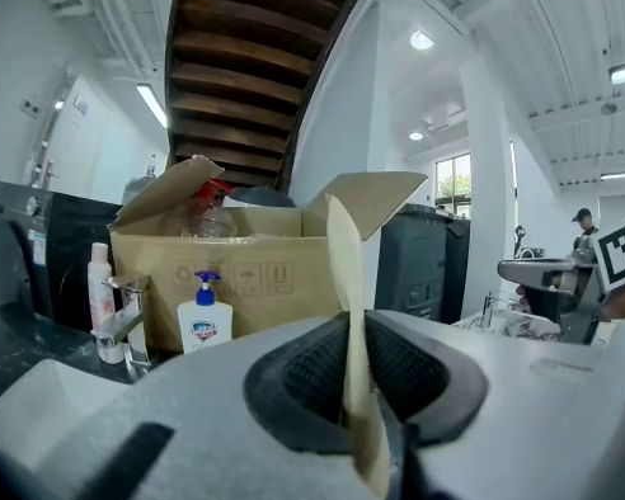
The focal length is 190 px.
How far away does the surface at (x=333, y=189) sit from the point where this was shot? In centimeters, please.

Roughly 79 cm.

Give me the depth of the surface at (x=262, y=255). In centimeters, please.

Roughly 37 cm.

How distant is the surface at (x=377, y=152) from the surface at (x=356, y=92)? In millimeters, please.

Roughly 467 mm.

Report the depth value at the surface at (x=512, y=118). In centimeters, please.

Roughly 109 cm.

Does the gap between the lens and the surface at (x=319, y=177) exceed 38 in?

Yes.

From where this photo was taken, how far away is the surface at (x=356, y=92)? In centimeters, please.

Roughly 80 cm.

